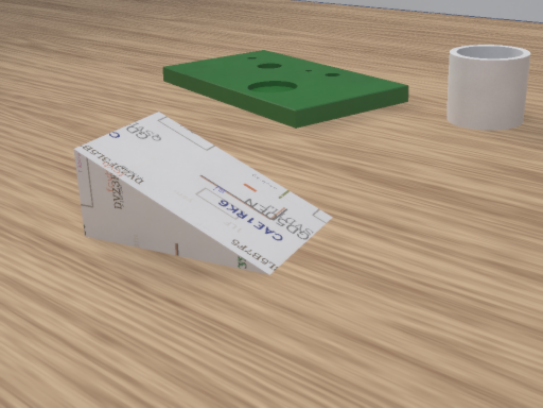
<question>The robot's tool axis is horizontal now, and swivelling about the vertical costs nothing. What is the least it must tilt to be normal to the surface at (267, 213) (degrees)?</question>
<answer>66</answer>
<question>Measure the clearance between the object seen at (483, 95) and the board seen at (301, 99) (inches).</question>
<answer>1.3</answer>
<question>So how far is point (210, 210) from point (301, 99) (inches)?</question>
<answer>6.5</answer>
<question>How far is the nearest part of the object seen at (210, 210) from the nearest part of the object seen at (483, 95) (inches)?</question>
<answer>5.2</answer>
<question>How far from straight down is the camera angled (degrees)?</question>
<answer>68</answer>
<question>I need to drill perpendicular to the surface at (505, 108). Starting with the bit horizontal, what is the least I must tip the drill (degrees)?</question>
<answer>1</answer>
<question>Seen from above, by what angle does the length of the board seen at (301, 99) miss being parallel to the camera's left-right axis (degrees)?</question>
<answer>54</answer>
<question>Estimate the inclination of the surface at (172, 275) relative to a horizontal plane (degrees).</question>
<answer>0</answer>
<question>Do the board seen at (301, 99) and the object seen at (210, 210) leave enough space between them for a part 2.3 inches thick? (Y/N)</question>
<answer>Y</answer>
